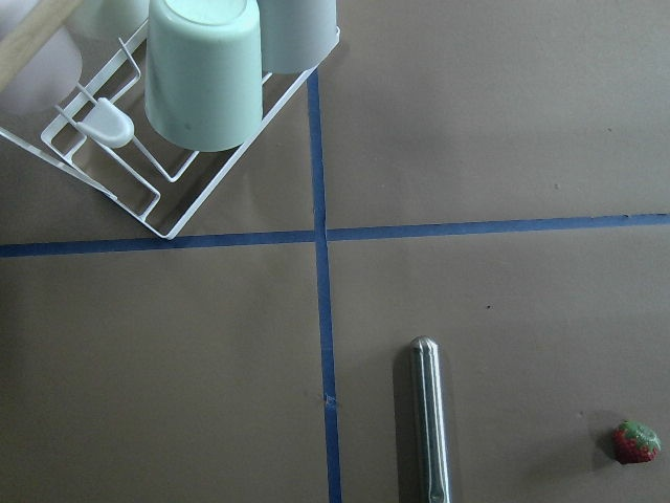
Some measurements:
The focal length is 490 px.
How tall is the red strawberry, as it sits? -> It's 1.2 inches tall.
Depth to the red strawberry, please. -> I'd estimate 14.7 inches.
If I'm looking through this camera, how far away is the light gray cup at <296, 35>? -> About 11.9 inches from the camera.
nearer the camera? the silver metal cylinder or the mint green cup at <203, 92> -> The mint green cup is the nearer one.
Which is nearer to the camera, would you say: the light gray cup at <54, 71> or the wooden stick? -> That's the wooden stick.
